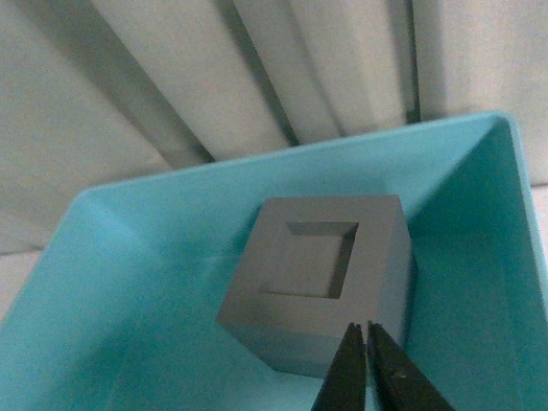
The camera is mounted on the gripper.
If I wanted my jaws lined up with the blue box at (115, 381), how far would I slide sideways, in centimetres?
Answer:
left by 17.3
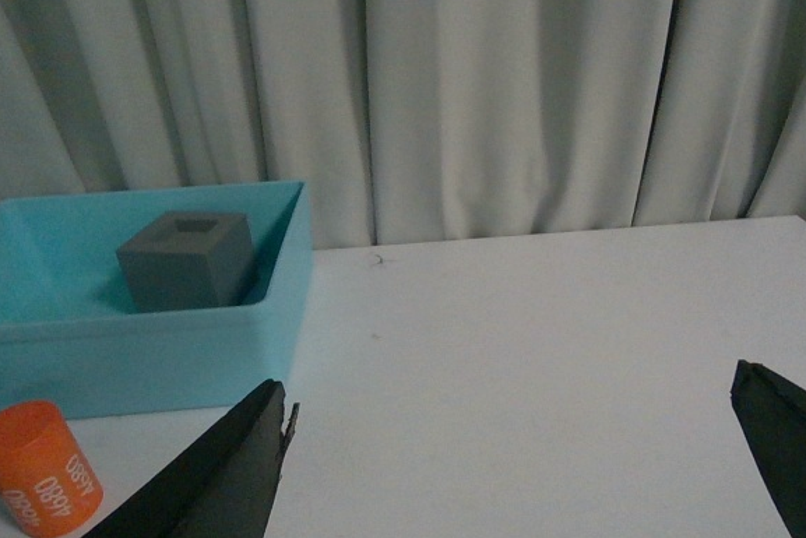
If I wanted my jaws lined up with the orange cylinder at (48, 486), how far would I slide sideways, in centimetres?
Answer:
left by 25.6
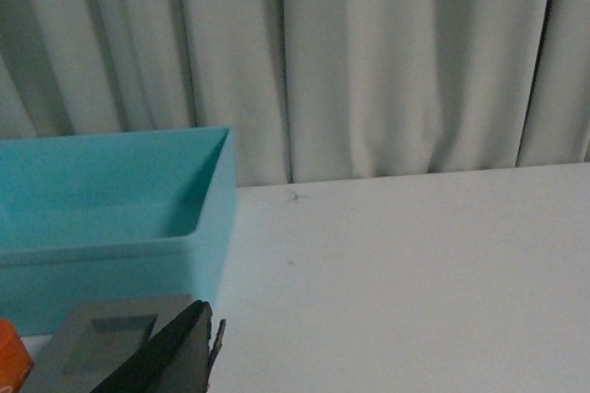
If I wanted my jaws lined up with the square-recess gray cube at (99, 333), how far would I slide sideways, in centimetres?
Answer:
left by 19.7
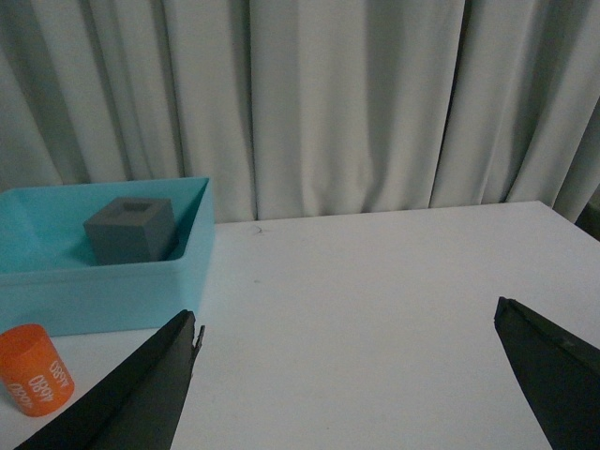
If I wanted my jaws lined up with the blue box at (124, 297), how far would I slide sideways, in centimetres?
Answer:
left by 21.1
